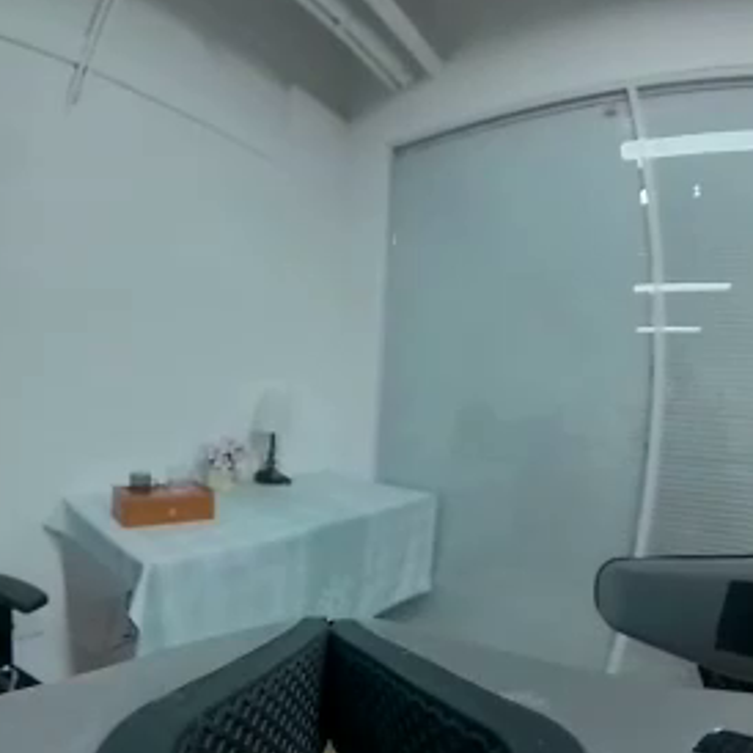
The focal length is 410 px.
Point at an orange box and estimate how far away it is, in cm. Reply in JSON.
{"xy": [166, 504], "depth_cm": 100.1}
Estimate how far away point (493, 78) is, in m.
1.466
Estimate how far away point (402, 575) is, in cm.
149.8
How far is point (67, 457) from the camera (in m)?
1.138
